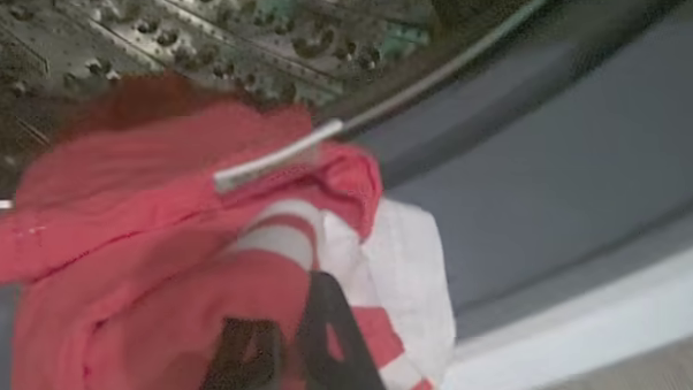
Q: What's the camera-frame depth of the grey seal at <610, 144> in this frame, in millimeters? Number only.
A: 156
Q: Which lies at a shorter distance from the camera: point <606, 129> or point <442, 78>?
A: point <606, 129>
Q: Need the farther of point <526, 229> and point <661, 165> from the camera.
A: point <526, 229>
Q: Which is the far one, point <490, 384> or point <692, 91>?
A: point <490, 384>
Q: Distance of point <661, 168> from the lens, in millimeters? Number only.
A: 145
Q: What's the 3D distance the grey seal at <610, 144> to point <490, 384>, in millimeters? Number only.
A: 137
